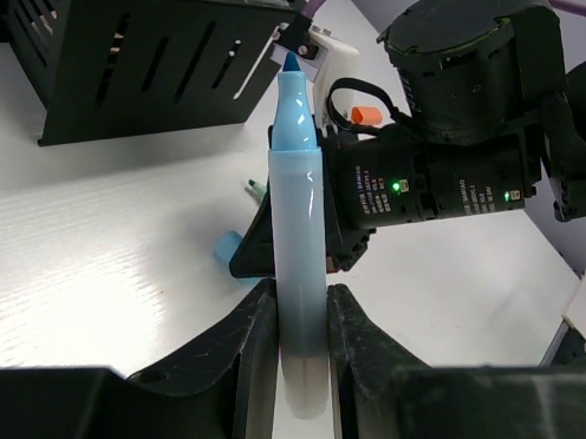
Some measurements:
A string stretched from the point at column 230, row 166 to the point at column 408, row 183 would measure 197 millimeters.
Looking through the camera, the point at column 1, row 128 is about 322 millimeters away.
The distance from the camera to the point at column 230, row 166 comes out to 413 millimeters.
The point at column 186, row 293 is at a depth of 322 millimeters.
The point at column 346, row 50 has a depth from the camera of 282 millimeters.
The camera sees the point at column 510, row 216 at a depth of 652 millimeters.
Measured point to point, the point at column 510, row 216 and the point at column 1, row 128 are 610 millimeters apart.
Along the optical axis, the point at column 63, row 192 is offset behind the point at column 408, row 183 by 60 millimeters.
